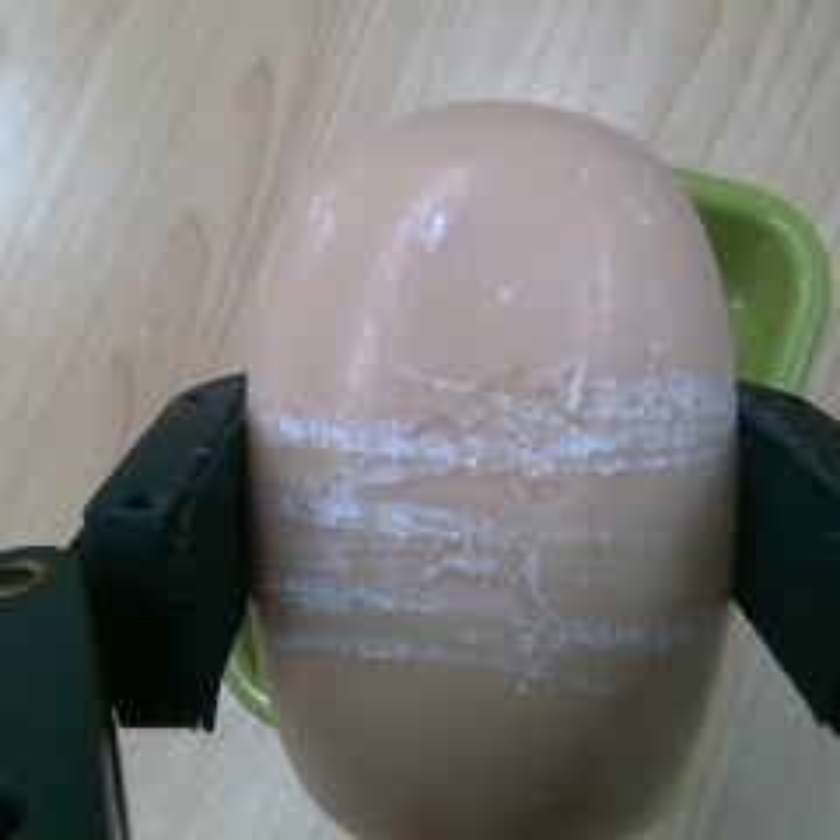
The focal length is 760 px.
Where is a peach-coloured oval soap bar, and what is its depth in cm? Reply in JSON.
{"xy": [491, 393], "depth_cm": 7.1}
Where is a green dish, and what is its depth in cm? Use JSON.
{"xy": [764, 239], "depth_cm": 15.0}
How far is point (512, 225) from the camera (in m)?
0.072
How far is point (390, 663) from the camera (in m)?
0.074
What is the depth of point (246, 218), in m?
0.206
